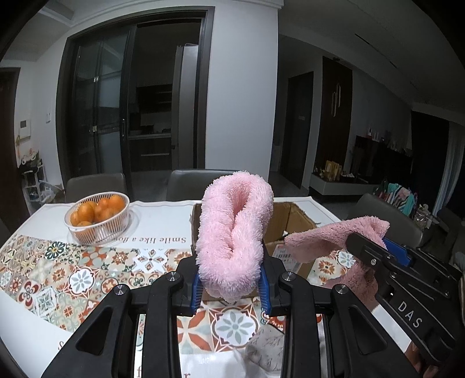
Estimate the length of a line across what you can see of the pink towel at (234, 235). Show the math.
Real size ≈ 3.6 cm
Edges: (198, 229), (261, 241)
Size in pixels = √((261 − 198)² + (241 − 229)²) = 64 px
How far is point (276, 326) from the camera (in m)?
0.25
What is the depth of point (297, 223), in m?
0.38
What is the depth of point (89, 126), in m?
1.20
